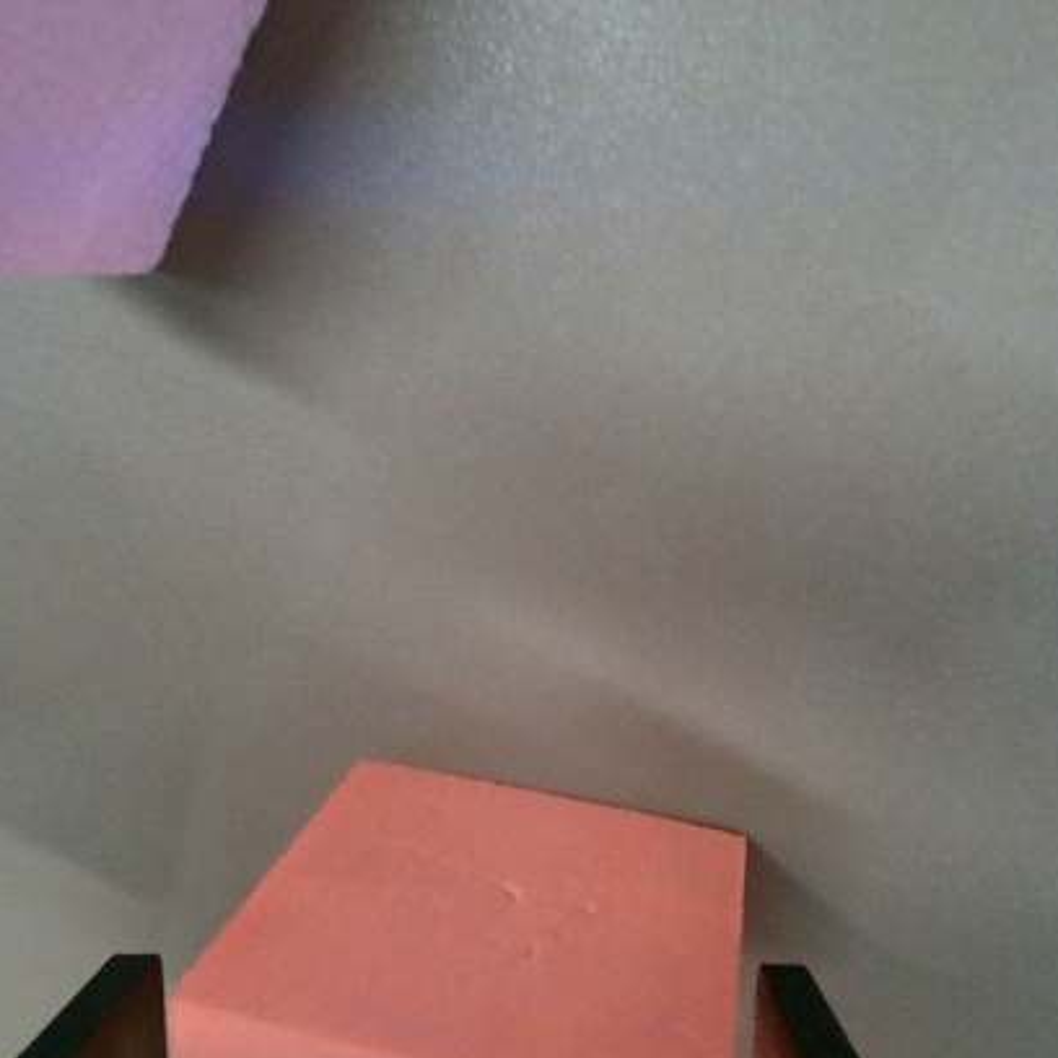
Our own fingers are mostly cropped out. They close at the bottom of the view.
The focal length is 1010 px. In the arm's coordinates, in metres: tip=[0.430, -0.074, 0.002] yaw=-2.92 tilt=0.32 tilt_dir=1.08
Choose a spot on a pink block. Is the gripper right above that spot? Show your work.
Pink block: pixel (455, 1030)
Going straight down, the gripper lands at: (475, 977)
Gap right in the picture ~ 0.013 m
Gap up in the picture ~ 0.036 m, ignoring height (the point only appears below the landing spot because of the viewpoint)
Picture right, in the arm's axes = (cos(yaw), sin(yaw)) = (cos(-2.92), sin(-2.92)) = (-0.976, -0.220)
Picture up, in the arm's axes = (-sin(yaw), cos(yaw)) = (0.220, -0.976)
Move = gap right * picture right + gap up * picture up = 0.013 * (-0.976, -0.220) + 0.036 * (0.220, -0.976) = (-0.005, -0.038) m
Target = tip + move = (0.430, -0.074) + (-0.005, -0.038) = (0.425, -0.112) m
Length of the move = sqrt((-0.005)**2 + (-0.038)**2) = 0.038 m
Lined up (within 0.02 m)? 0.038 >= 0.02, so no
